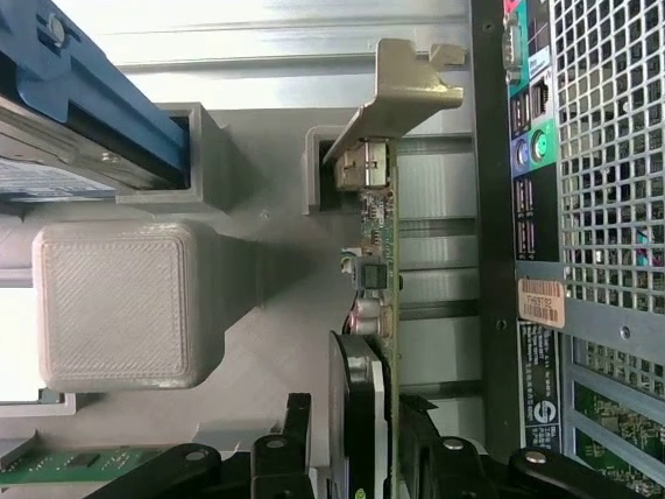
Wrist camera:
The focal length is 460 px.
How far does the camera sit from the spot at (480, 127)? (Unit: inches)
I'd say 8.1 inches.
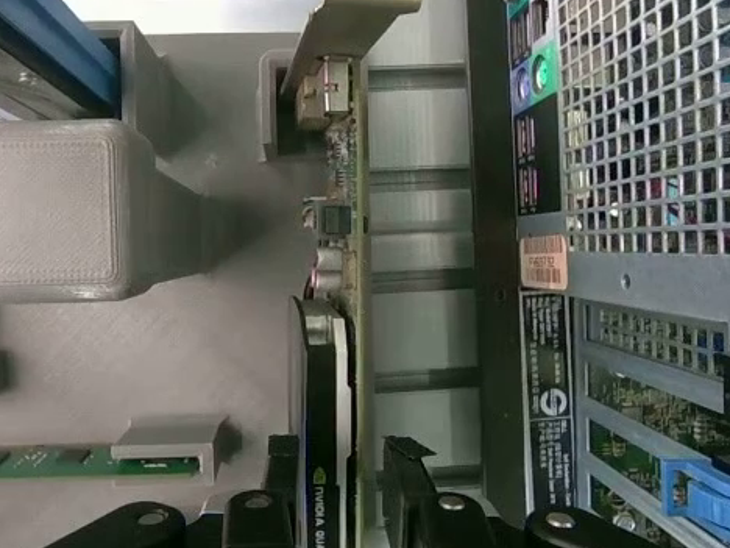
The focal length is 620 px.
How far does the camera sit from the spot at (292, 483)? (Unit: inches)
I'd say 4.6 inches.
